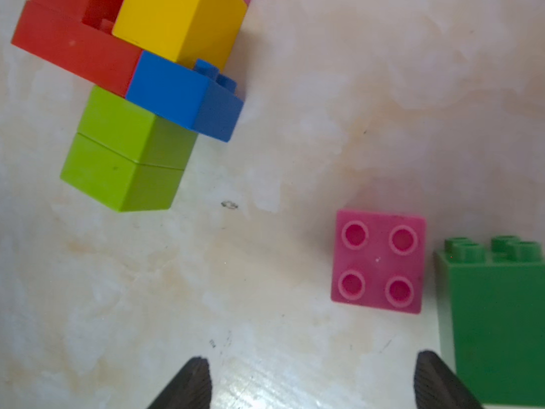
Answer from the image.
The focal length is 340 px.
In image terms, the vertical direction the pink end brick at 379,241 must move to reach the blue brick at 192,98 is up.
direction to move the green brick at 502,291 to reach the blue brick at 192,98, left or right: left
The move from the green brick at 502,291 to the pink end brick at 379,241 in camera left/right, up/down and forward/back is 3.3cm to the left, 1.1cm up and 1.8cm forward.
